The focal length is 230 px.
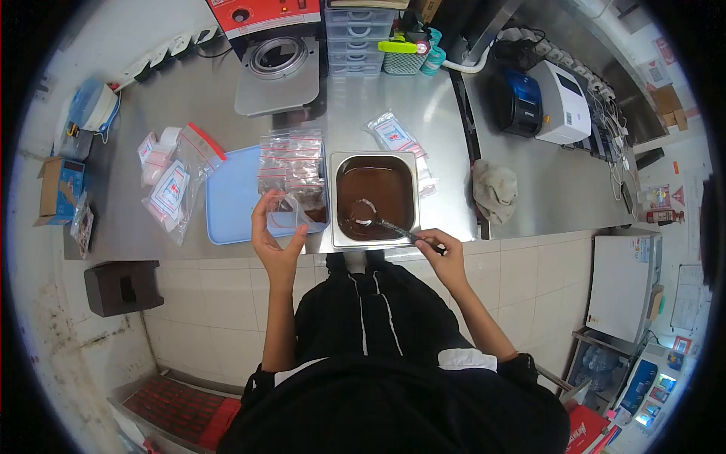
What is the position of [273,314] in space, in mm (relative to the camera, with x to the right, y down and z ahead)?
(-137, 123, 318)

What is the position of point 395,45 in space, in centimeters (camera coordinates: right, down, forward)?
(6.8, -39.1, 36.3)

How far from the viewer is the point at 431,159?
0.984m

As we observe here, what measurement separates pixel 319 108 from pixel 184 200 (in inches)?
18.21

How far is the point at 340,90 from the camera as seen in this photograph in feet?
1.982

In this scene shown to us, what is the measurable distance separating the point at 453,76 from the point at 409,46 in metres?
0.241

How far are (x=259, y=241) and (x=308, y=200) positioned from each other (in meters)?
0.204

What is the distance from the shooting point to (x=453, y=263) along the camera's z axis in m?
0.355

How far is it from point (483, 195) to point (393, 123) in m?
0.269

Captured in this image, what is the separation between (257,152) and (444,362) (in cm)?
52.0

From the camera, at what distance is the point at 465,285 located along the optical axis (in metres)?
0.357

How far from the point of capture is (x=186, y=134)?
445 mm

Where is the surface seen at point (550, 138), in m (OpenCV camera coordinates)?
(0.539, -0.271, 0.461)

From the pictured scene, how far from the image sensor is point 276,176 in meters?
0.458

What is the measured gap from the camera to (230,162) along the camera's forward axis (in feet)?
1.520

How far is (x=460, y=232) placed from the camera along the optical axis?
1.102m

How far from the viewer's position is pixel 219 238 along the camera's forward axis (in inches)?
18.55
